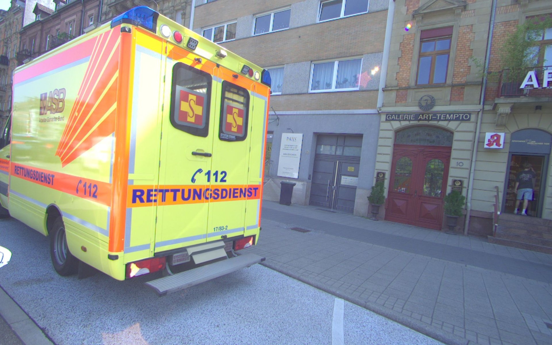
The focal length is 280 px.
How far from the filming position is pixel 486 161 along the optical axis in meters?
10.2

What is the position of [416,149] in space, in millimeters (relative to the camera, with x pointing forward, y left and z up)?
(11714, -5744, 1243)

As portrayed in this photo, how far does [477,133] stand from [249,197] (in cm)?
1017

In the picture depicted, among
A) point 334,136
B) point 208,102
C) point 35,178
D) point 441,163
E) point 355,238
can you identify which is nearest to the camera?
point 35,178

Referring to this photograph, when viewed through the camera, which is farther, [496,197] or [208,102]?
[496,197]

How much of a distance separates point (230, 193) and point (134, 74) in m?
1.62

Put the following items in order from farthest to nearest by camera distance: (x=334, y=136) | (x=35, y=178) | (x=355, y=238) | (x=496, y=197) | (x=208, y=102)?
(x=334, y=136) > (x=496, y=197) > (x=355, y=238) > (x=208, y=102) > (x=35, y=178)

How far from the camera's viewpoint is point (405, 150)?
11.9 meters

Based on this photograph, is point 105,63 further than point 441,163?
No

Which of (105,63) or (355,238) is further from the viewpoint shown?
(355,238)

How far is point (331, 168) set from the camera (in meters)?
14.1

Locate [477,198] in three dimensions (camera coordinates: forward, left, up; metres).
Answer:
(10.33, -7.28, -0.65)

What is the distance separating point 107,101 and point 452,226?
11.3 m

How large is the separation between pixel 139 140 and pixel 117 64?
65cm

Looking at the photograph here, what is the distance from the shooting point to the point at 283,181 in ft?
43.4

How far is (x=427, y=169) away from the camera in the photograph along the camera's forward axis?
1151 centimetres

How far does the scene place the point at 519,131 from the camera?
9.90 metres

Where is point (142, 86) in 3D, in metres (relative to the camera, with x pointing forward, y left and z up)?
(2.65, 1.26, 0.84)

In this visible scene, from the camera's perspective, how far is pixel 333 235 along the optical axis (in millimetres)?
7794

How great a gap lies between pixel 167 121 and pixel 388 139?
35.8ft

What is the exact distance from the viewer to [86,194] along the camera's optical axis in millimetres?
2928

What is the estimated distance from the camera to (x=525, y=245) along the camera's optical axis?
8.49 metres

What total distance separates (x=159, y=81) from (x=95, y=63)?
0.70 m
